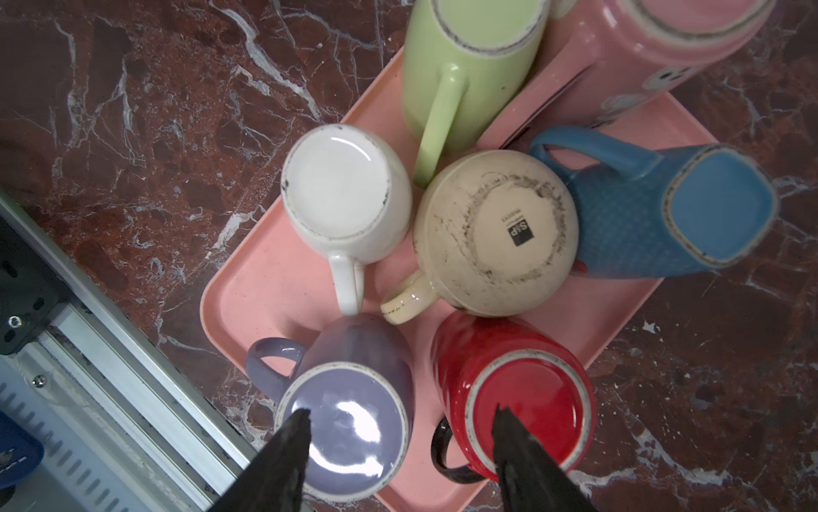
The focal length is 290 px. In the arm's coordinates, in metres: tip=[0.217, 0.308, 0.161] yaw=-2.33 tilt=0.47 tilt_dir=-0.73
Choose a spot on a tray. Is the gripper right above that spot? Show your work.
Tray: pixel (268, 294)
Going straight down, the gripper lands at: (398, 322)
Gap right in the picture: about -0.108 m
Gap up in the picture: about 0.023 m
Picture right, in the arm's axes = (cos(yaw), sin(yaw)) = (cos(-2.33), sin(-2.33)) = (-0.688, -0.725)
Picture up, in the arm's axes = (-sin(yaw), cos(yaw)) = (0.725, -0.688)
Move = gap right * picture right + gap up * picture up = -0.108 * (-0.688, -0.725) + 0.023 * (0.725, -0.688) = (0.091, 0.062) m
Target = tip + move = (0.217, 0.308) + (0.091, 0.062) = (0.308, 0.370) m
Length of the move = sqrt(0.091^2 + 0.062^2) = 0.110 m
Lined up (within 0.02 m)? 0.110 >= 0.02, so no
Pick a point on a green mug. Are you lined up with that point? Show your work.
Green mug: pixel (473, 41)
Going straight down, the gripper lands at: (398, 322)
Gap right in the picture: about 0.038 m
Gap up in the picture: about 0.146 m
Picture right, in the arm's axes = (cos(yaw), sin(yaw)) = (cos(-2.33), sin(-2.33)) = (-0.688, -0.725)
Picture up, in the arm's axes = (-sin(yaw), cos(yaw)) = (0.725, -0.688)
Move = gap right * picture right + gap up * picture up = 0.038 * (-0.688, -0.725) + 0.146 * (0.725, -0.688) = (0.080, -0.128) m
Target = tip + move = (0.217, 0.308) + (0.080, -0.128) = (0.297, 0.180) m
Length of the move = sqrt(0.080^2 + (-0.128)^2) = 0.151 m
Lined up (within 0.02 m)? 0.151 >= 0.02, so no
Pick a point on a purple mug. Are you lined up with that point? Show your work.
Purple mug: pixel (350, 381)
Going straight down, the gripper lands at: (398, 322)
Gap right in the picture: about -0.024 m
Gap up in the picture: about -0.012 m
Picture right, in the arm's axes = (cos(yaw), sin(yaw)) = (cos(-2.33), sin(-2.33)) = (-0.688, -0.725)
Picture up, in the arm's axes = (-sin(yaw), cos(yaw)) = (0.725, -0.688)
Move = gap right * picture right + gap up * picture up = -0.024 * (-0.688, -0.725) + (-0.012) * (0.725, -0.688) = (0.008, 0.026) m
Target = tip + move = (0.217, 0.308) + (0.008, 0.026) = (0.225, 0.334) m
Length of the move = sqrt(0.008^2 + 0.026^2) = 0.027 m
Lined up (within 0.02 m)? 0.027 >= 0.02, so no
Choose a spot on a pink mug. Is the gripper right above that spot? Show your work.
Pink mug: pixel (620, 50)
Going straight down, the gripper lands at: (398, 322)
Gap right in the picture: about 0.103 m
Gap up in the picture: about 0.138 m
Picture right, in the arm's axes = (cos(yaw), sin(yaw)) = (cos(-2.33), sin(-2.33)) = (-0.688, -0.725)
Picture up, in the arm's axes = (-sin(yaw), cos(yaw)) = (0.725, -0.688)
Move = gap right * picture right + gap up * picture up = 0.103 * (-0.688, -0.725) + 0.138 * (0.725, -0.688) = (0.029, -0.170) m
Target = tip + move = (0.217, 0.308) + (0.029, -0.170) = (0.246, 0.138) m
Length of the move = sqrt(0.029^2 + (-0.170)^2) = 0.172 m
Lined up (within 0.02 m)? 0.172 >= 0.02, so no
